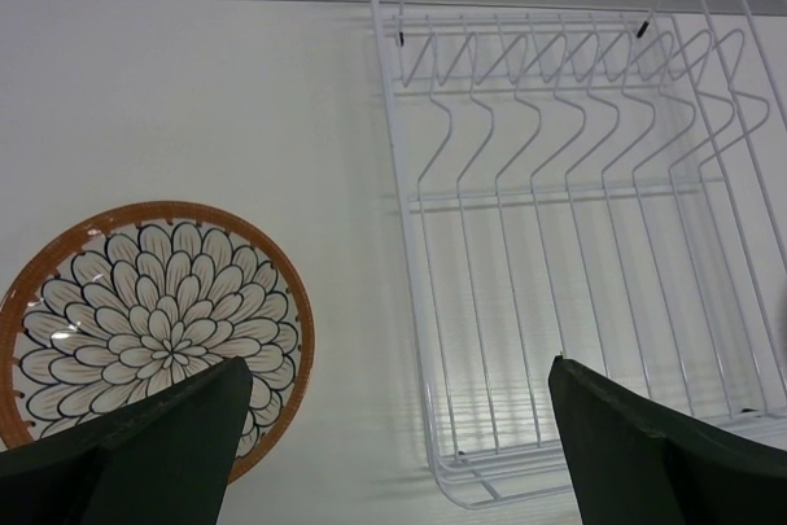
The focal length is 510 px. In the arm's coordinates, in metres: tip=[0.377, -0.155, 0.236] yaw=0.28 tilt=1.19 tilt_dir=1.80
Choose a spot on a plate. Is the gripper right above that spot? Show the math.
Plate: pixel (153, 291)
Spot straight below the gripper: (368, 432)
Error right in the picture ≈ -0.157 m
Error up in the picture ≈ 0.098 m
Picture right, in the arm's axes = (cos(yaw), sin(yaw)) = (cos(0.28), sin(0.28)) = (0.961, 0.276)
Picture up, in the arm's axes = (-sin(yaw), cos(yaw)) = (-0.276, 0.961)
Move = error right × picture right + error up × picture up = -0.157 × (0.961, 0.276) + 0.098 × (-0.276, 0.961) = (-0.178, 0.051) m
New position = tip + move = (0.377, -0.155) + (-0.178, 0.051) = (0.199, -0.104) m
Distance to move = √((-0.178)² + 0.051²) = 0.185 m
Lined up (within 0.02 m)? 0.185 ≥ 0.02, so no
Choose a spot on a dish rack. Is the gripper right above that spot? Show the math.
Dish rack: pixel (589, 189)
Spot straight below the gripper: (368, 432)
Error right in the picture ≈ 0.183 m
Error up in the picture ≈ 0.201 m
Picture right, in the arm's axes = (cos(yaw), sin(yaw)) = (cos(0.28), sin(0.28)) = (0.961, 0.276)
Picture up, in the arm's axes = (-sin(yaw), cos(yaw)) = (-0.276, 0.961)
Move = error right × picture right + error up × picture up = 0.183 × (0.961, 0.276) + 0.201 × (-0.276, 0.961) = (0.120, 0.244) m
New position = tip + move = (0.377, -0.155) + (0.120, 0.244) = (0.497, 0.089) m
Distance to move = √(0.120² + 0.244²) = 0.272 m
Lined up (within 0.02 m)? 0.272 ≥ 0.02, so no
